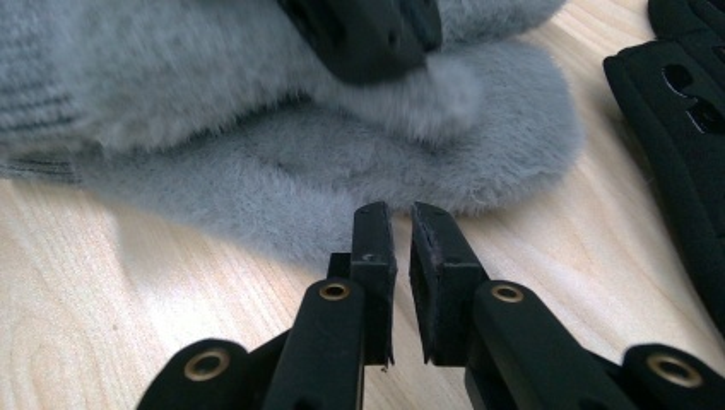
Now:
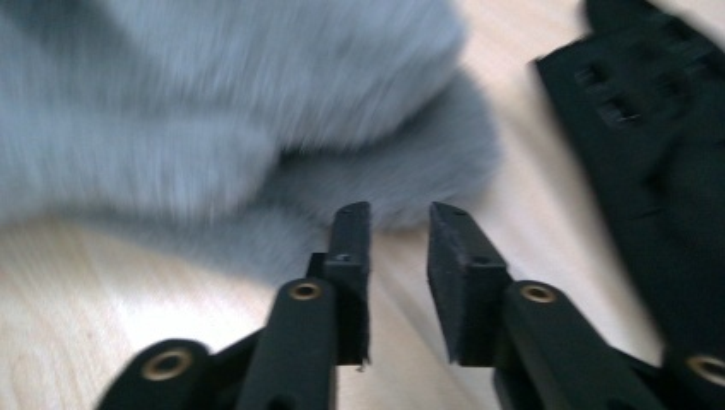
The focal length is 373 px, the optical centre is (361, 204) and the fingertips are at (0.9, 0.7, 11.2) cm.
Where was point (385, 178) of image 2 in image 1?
[438, 164]
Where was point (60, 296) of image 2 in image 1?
[84, 283]
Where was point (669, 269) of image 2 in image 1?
out of view
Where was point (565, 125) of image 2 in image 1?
[633, 130]
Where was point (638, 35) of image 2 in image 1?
[716, 38]
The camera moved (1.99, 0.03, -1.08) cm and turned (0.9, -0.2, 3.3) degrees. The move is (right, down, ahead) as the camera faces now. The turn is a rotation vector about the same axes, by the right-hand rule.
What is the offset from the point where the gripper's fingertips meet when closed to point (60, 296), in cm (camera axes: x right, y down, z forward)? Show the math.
In image 1: (84, 283)
Lens distortion: small
Without the rotation = (84, 283) rotated by (-0.9, 0.2, -3.3) degrees = (90, 305)
Shift in x = 90 − 60 = 30 px
Pixels from centre = 90 − 361 = -271 px
Depth = (focal length × move right − pixels from centre × move ahead) / shift = (373 × 1.99 − (-271) × (-1.08)) / 30 = (742.27 − 292.68) / 30 = 449.59 / 30 = 15.0 cm
Right of the camera ≈ -12.3 cm
Down from the camera ≈ 3.7 cm
Offset = (right, down, depth) − fingertips = (-12.3, 3.7, 15.0) − (0.9, 0.7, 11.2) = (-13.2, 3.0, 3.8) cm
Between the fingers? no
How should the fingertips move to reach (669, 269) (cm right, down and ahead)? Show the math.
In image 1: out of view, so can't triangulate
Estimated depth ≈ 12.1 cm
Right of the camera = (x − centre x) × depth / focal length = (669 − 361) × 12.1 / 373 = 10.0 cm
Down from the camera = (y − centre y) × depth / focal length = (269 − 204) × 12.1 / 373 = 2.1 cm
Offset = (right, down, depth) − fingertips = (10.0, 2.1, 12.1) − (0.9, 0.7, 11.2) = (9.1, 1.4, 0.9) cm
Between the fingers? no
